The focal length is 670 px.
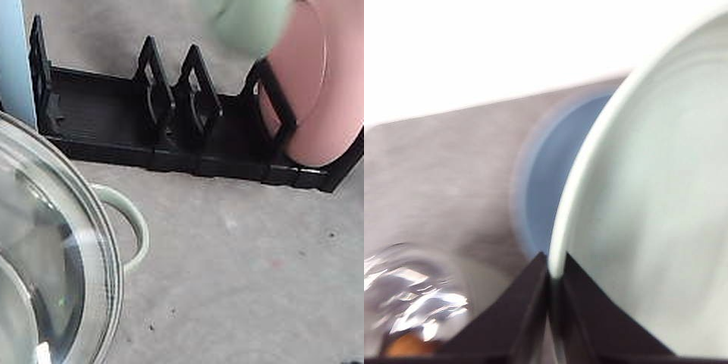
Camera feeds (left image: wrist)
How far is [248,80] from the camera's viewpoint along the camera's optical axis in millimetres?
750

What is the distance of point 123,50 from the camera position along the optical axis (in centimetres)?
78.9

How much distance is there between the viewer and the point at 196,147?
2.203 feet

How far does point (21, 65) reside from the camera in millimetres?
507

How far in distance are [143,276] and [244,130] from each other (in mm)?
247

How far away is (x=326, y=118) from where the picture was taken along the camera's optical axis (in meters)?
0.63

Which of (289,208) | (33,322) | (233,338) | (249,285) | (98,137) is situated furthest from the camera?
(289,208)

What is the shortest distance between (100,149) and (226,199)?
0.14 meters

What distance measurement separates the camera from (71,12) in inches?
31.72

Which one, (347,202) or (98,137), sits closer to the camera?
(98,137)

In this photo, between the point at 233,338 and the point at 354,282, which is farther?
the point at 354,282

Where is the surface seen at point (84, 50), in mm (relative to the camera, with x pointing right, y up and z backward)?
(-110, 149, -760)

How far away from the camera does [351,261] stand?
0.68 meters

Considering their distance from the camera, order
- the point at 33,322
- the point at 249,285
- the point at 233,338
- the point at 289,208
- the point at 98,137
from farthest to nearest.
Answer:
the point at 289,208
the point at 98,137
the point at 249,285
the point at 233,338
the point at 33,322

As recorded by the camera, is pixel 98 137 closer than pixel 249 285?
No

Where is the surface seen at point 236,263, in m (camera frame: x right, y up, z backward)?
(0.049, -0.074, -0.613)

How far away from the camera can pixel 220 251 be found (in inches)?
24.26

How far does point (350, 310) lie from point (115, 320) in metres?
0.34

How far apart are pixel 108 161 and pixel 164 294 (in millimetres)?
152

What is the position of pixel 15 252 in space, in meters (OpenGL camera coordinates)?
(-0.112, -0.047, -0.440)

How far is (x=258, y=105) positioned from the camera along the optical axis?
2.416ft

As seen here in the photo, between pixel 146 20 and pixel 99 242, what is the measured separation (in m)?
0.53

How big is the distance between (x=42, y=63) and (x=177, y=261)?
22.3cm
